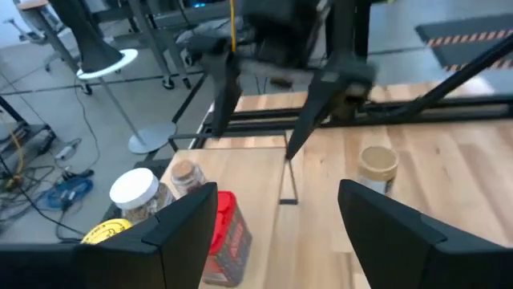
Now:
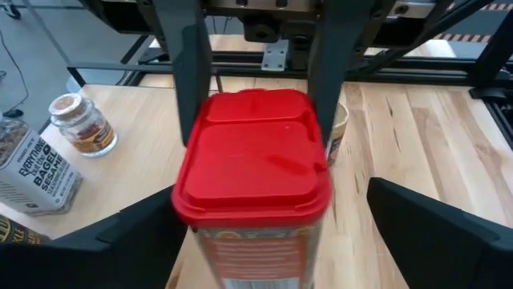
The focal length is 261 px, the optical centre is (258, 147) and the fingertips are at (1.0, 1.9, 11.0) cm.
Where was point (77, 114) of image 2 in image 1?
[190, 175]
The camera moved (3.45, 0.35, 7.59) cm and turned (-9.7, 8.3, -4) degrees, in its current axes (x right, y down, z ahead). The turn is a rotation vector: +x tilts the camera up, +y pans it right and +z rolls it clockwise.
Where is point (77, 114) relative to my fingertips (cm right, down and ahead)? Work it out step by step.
Same point in image 1: (190, 175)
Lens distortion: small
Corrected for the turn = (190, 175) rotated by (9.7, -8.3, 4) degrees = (148, 125)
Shift in x = 148 − 77 = 71 px
Pixels from centre = 148 − 258 = -110 px
Depth = (focal length × move right − pixels from centre × move ahead) / shift = (261 × 3.45 − (-110) × 7.59) / 71 = (900.45 − (-834.9)) / 71 = 1735.35 / 71 = 24.4 cm
Right of the camera ≈ -17.2 cm
Down from the camera ≈ -3.1 cm
From the fingertips = (right, down, depth) − fingertips = (-17.2, -3.1, 24.4) − (1.0, 1.9, 11.0) = (-18.2, -5.0, 13.4) cm
Is that point where the fingertips would close? no
